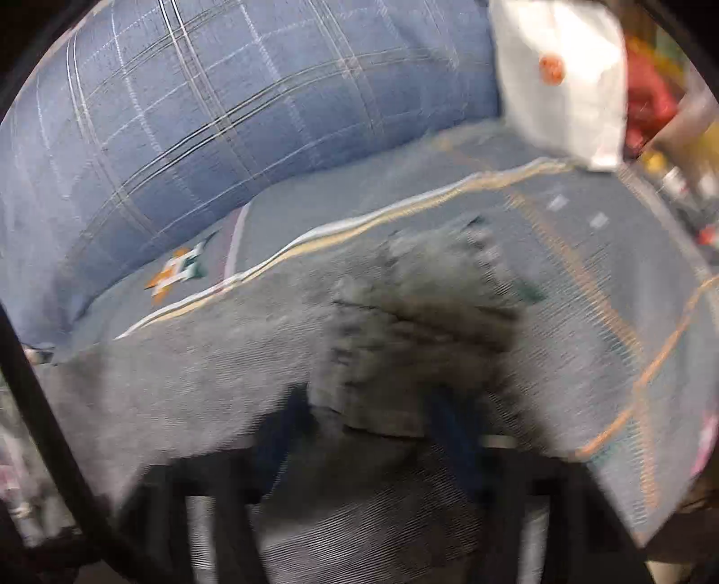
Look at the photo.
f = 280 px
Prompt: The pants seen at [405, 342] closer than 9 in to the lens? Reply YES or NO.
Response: YES

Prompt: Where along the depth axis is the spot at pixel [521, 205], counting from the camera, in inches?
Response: Depth: 7.0 in.

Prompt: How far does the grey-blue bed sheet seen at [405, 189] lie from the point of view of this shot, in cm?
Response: Around 21.0 cm.

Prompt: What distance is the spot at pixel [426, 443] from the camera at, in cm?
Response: 10.8 cm from the camera.

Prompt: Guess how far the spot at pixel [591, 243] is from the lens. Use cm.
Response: The depth is 14.9 cm.

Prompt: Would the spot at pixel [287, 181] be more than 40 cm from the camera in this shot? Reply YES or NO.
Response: NO

